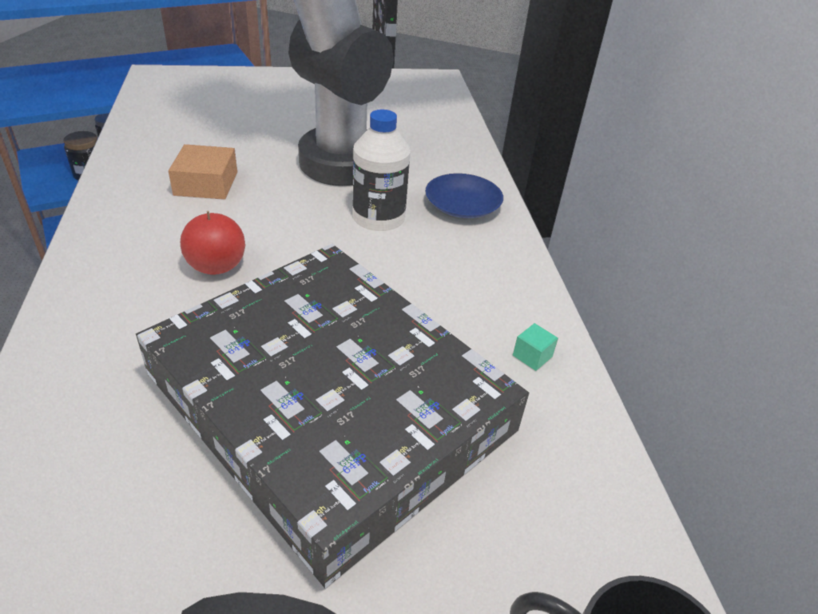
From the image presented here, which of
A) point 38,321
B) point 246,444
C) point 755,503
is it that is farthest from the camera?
point 755,503

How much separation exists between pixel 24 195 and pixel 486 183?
123.8 cm

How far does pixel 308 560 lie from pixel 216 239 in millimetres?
343

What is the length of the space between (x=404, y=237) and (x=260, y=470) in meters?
0.382

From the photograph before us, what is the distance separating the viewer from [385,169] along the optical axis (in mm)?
720

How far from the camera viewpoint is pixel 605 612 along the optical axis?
0.390 metres

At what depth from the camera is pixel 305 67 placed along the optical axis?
776 millimetres

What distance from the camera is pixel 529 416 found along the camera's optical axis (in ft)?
1.894

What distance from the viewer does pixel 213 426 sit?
0.486 m

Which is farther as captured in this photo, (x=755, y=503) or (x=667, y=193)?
(x=667, y=193)

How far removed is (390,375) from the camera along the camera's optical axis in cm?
53.2

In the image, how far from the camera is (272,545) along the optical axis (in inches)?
18.50

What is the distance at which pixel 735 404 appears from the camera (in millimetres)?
850

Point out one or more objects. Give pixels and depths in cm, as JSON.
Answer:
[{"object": "bowl", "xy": [464, 195], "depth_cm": 84.1}, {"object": "block", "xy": [534, 346], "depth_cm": 60.4}]

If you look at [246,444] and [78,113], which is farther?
[78,113]

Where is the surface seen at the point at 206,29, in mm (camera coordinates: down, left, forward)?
(-945, 692, 2206)

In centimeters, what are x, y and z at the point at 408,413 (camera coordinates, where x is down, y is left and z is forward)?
(8.3, 0.0, 50.4)

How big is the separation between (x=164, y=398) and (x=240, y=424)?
118 mm
